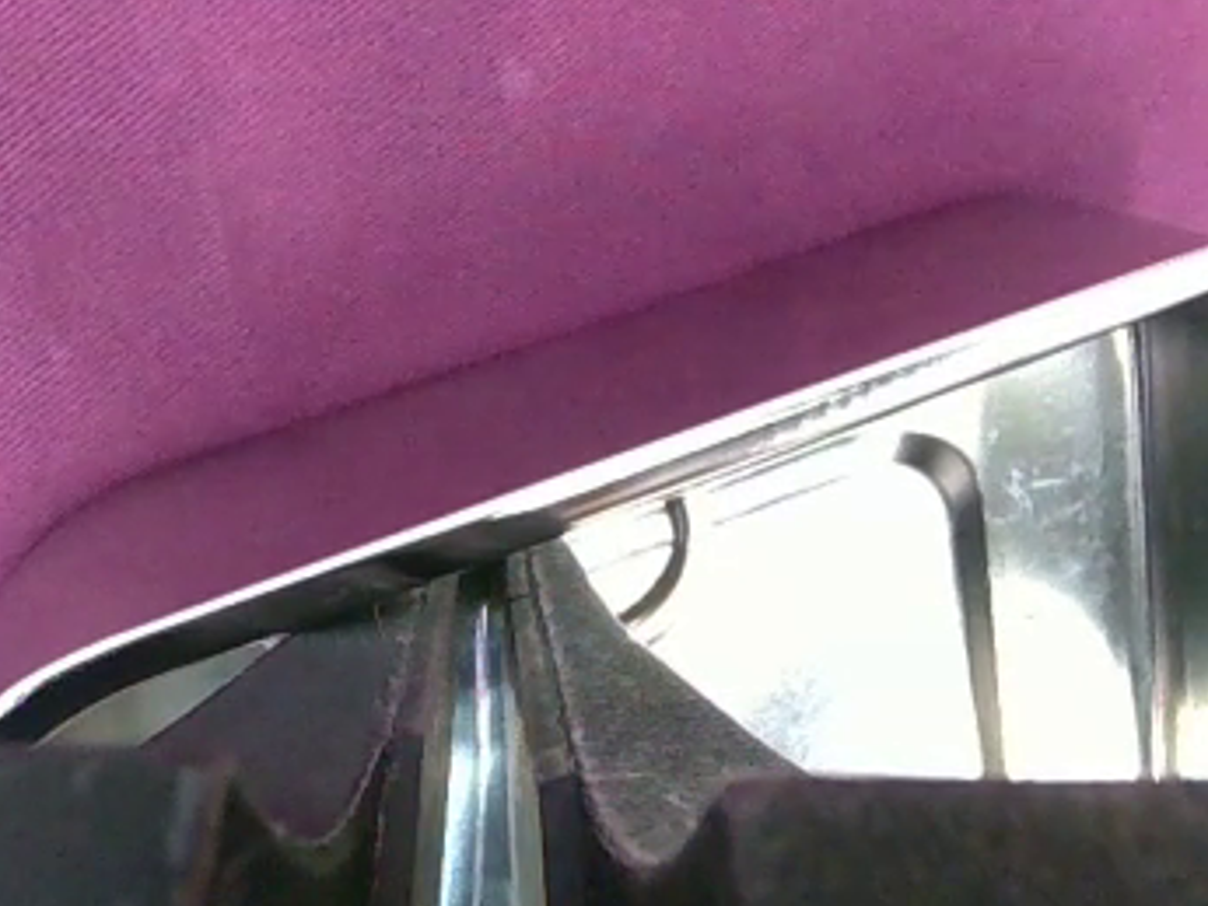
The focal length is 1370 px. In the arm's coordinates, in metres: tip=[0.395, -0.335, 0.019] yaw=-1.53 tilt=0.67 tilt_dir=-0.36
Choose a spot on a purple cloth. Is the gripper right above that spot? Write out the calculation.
Purple cloth: at (5, 12)
Spot straight below the gripper: (470, 532)
Offset right in the image ≈ -0.044 m
Offset up in the image ≈ 0.055 m
Image right, in the arm's axes = (cos(yaw), sin(yaw)) = (cos(-1.53), sin(-1.53)) = (0.041, -0.999)
Image up, in the arm's axes = (-sin(yaw), cos(yaw)) = (0.999, 0.041)
Move = offset right · image right + offset up · image up = -0.044 · (0.041, -0.999) + 0.055 · (0.999, 0.041) = (0.053, 0.046) m
Goal = tip + move = (0.395, -0.335) + (0.053, 0.046) = (0.448, -0.289) m
Length of the move = √(0.053² + 0.046²) = 0.070 m
Lined up (within 0.02 m)? 0.070 ≥ 0.02, so no
